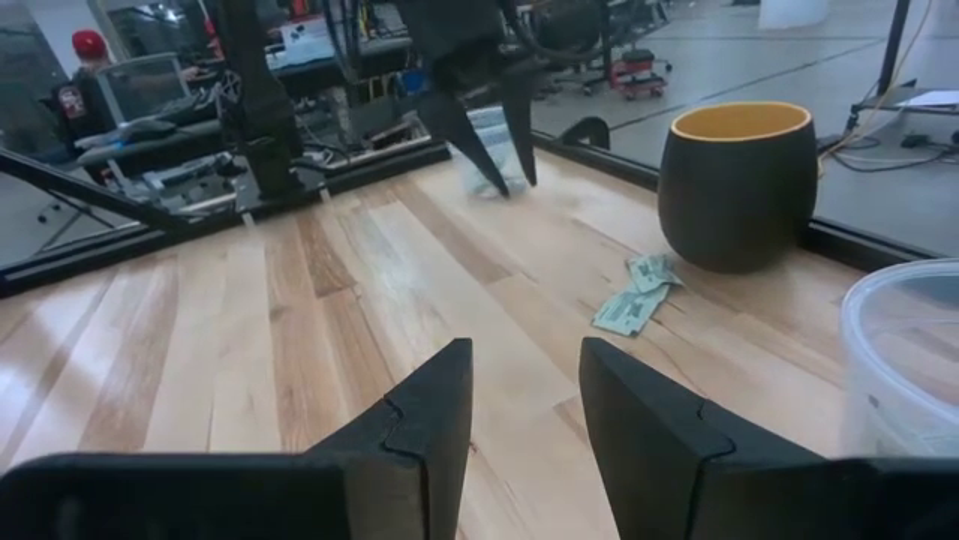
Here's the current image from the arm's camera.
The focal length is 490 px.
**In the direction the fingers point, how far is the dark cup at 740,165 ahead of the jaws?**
About 217 millimeters, forward only.

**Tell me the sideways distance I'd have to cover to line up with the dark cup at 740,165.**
155 millimeters to the right or so.

